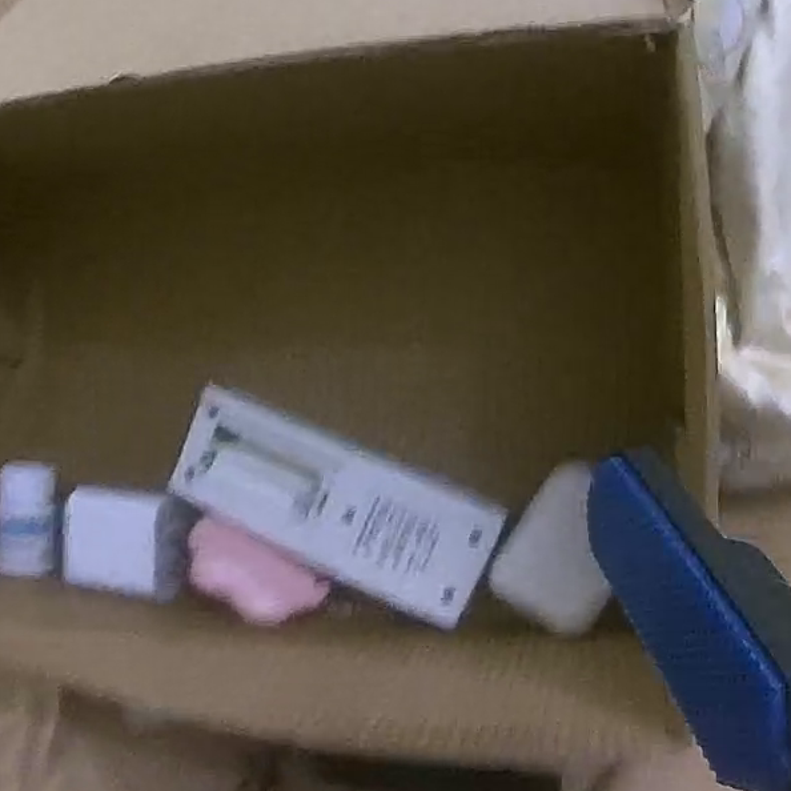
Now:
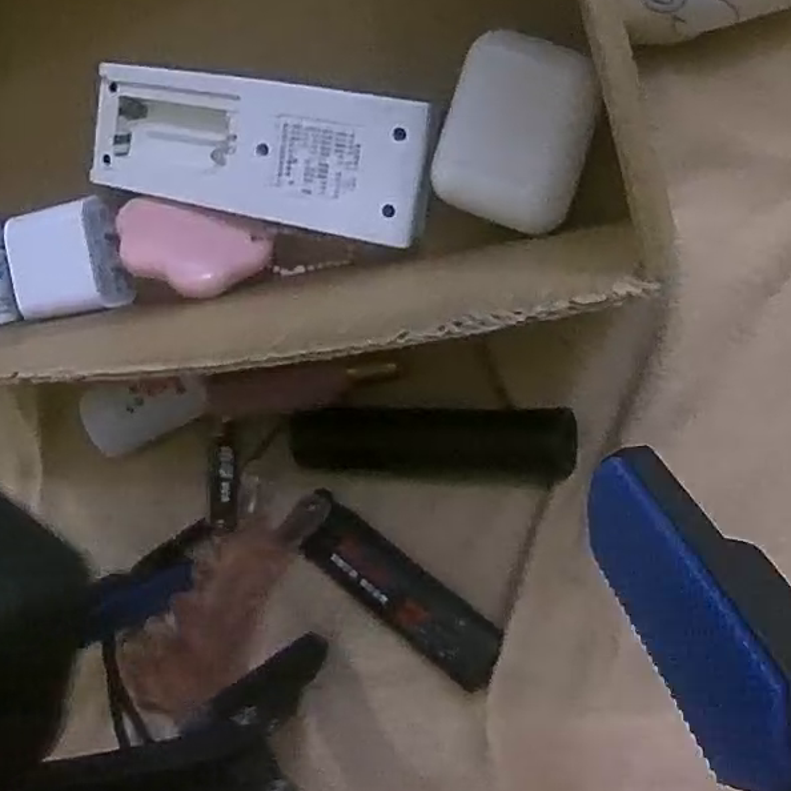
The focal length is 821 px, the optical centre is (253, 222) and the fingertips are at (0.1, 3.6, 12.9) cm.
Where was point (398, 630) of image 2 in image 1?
out of view
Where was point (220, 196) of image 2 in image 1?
[297, 543]
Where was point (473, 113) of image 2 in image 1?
[540, 531]
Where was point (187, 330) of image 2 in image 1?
[236, 663]
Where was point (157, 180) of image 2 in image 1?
[237, 507]
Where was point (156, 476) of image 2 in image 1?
[174, 755]
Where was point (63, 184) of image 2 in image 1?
[135, 473]
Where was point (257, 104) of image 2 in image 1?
[355, 477]
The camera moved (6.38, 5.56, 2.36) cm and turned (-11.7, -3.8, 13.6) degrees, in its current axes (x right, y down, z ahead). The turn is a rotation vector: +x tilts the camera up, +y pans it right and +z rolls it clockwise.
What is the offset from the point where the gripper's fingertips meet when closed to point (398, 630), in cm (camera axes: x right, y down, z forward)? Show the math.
In image 1: out of view, so can't triangulate
Estimated depth ≈ 21.1 cm
Right of the camera ≈ 4.1 cm
Down from the camera ≈ 11.7 cm
Offset = (right, down, depth) - fingertips = (4.1, 11.7, 21.1) - (0.1, 3.6, 12.9) = (4.0, 8.1, 8.2) cm
Between the fingers? no
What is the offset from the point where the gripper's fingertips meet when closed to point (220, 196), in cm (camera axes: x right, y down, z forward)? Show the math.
In image 1: (297, 543)
Lens distortion: noticeable, but triangulation still works here
Corrected for the turn = (297, 543) rotated by (11.7, 3.8, -13.6) degrees = (400, 341)
Disparity in x = 400 - 220 = 180 px
Pixels from centre = 400 - 253 = 147 px
Depth = (focal length · move right - pixels from centre · move ahead) / disparity = (821 · 6.38 - 147 · 2.36) / 180 = (5237.98 - 346.92) / 180 = 4891.06 / 180 = 27.2 cm
Right of the camera = (x - centre x) · depth / focal length = (220 - 253) · 27.2 / 821 = -1.1 cm
Down from the camera = (y - centre y) · depth / focal length = (196 - 222) · 27.2 / 821 = -0.9 cm
Offset = (right, down, depth) - fingertips = (-1.1, -0.9, 27.2) - (0.1, 3.6, 12.9) = (-1.2, -4.5, 14.3) cm
Between the fingers? no
